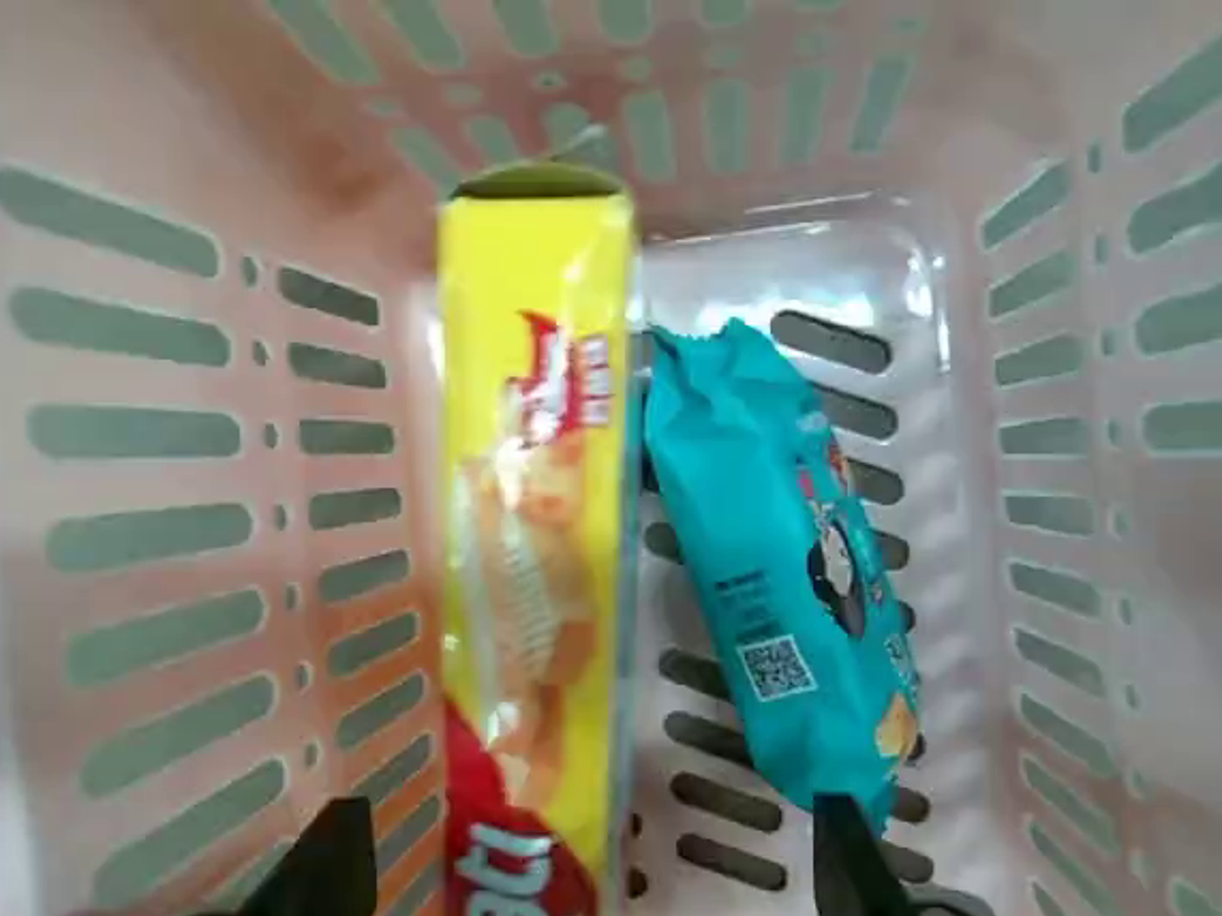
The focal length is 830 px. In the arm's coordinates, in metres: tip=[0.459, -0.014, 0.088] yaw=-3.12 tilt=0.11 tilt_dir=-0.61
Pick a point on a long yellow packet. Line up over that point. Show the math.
Long yellow packet: pixel (525, 621)
Spot straight below the gripper: (599, 807)
Error right in the picture: about -0.010 m
Error up in the picture: about 0.037 m
Picture right, in the arm's axes = (cos(yaw), sin(yaw)) = (cos(-3.12), sin(-3.12)) = (-1.000, -0.022)
Picture up, in the arm's axes = (-sin(yaw), cos(yaw)) = (0.022, -1.000)
Move = error right * picture right + error up * picture up = -0.010 * (-1.000, -0.022) + 0.037 * (0.022, -1.000) = (0.011, -0.037) m
New position = tip + move = (0.459, -0.014) + (0.011, -0.037) = (0.470, -0.051) m
Distance to move = sqrt(0.011^2 + (-0.037)^2) = 0.039 m
Lined up already (within 0.02 m)? 0.039 >= 0.02, so no
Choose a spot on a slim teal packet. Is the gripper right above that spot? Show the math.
Slim teal packet: pixel (782, 557)
Spot straight below the gripper: (599, 807)
Error right in the picture: about 0.037 m
Error up in the picture: about 0.044 m
Picture right, in the arm's axes = (cos(yaw), sin(yaw)) = (cos(-3.12), sin(-3.12)) = (-1.000, -0.022)
Picture up, in the arm's axes = (-sin(yaw), cos(yaw)) = (0.022, -1.000)
Move = error right * picture right + error up * picture up = 0.037 * (-1.000, -0.022) + 0.044 * (0.022, -1.000) = (-0.036, -0.045) m
New position = tip + move = (0.459, -0.014) + (-0.036, -0.045) = (0.423, -0.059) m
Distance to move = sqrt((-0.036)^2 + (-0.045)^2) = 0.058 m
Lined up (within 0.02 m)? 0.058 >= 0.02, so no
